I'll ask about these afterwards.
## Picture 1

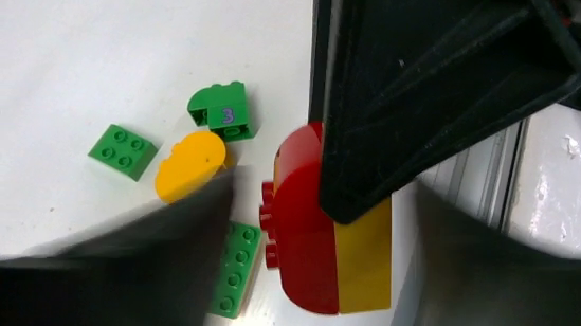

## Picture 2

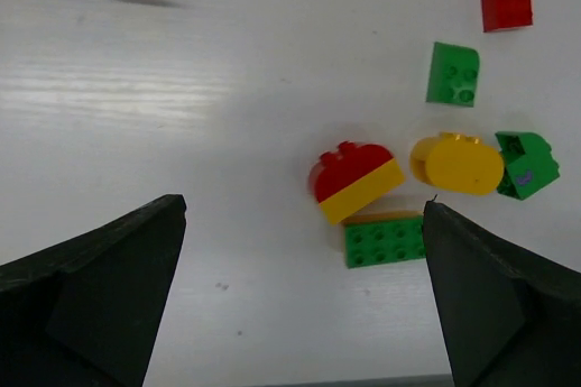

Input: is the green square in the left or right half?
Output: right
